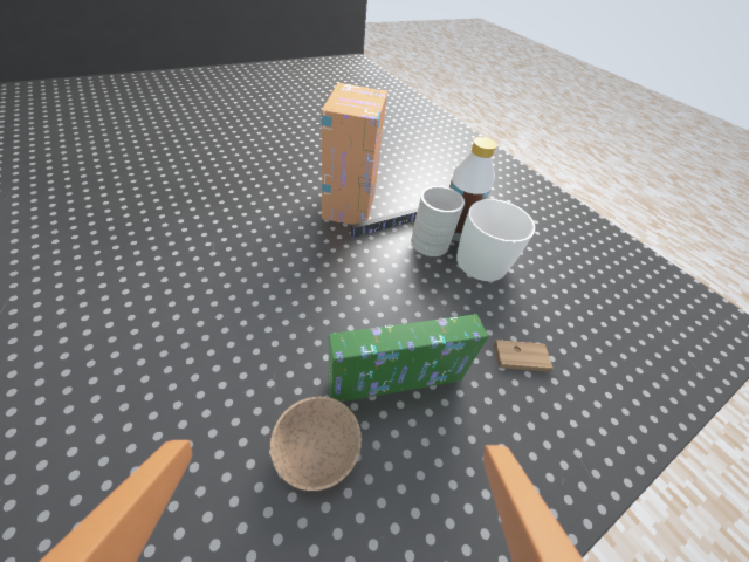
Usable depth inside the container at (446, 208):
7.8 centimetres
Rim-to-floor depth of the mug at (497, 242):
7.3 centimetres
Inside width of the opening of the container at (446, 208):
5.4 centimetres
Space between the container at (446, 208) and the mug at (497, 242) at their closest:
0.9 centimetres
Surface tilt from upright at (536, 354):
90°
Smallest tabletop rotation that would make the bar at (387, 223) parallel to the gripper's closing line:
29°
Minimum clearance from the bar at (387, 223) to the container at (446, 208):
2.4 centimetres
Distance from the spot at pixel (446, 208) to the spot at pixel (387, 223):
9.0 centimetres
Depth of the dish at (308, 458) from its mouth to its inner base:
2.1 centimetres
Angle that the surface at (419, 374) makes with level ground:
90°
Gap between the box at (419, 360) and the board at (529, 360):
5.0 centimetres
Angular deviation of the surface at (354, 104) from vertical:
90°
